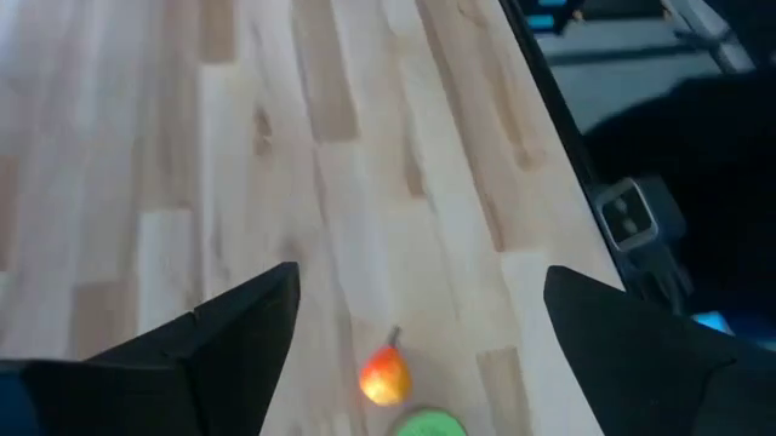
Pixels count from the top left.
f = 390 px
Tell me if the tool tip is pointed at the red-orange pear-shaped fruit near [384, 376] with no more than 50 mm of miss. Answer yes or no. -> no
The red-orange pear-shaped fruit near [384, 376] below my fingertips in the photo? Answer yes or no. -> yes
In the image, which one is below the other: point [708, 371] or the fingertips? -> point [708, 371]
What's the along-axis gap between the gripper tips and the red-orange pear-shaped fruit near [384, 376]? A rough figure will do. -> 99 mm
